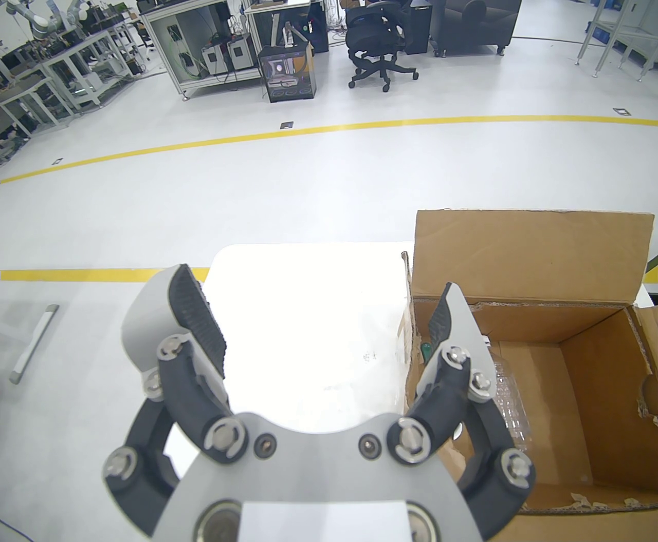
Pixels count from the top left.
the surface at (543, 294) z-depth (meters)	0.319
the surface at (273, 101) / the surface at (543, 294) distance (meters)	2.900
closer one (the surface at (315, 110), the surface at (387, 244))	surface at (387, 244)
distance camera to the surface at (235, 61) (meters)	2.557
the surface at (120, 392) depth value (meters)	1.117
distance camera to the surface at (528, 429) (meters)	0.368
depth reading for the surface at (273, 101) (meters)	2.456
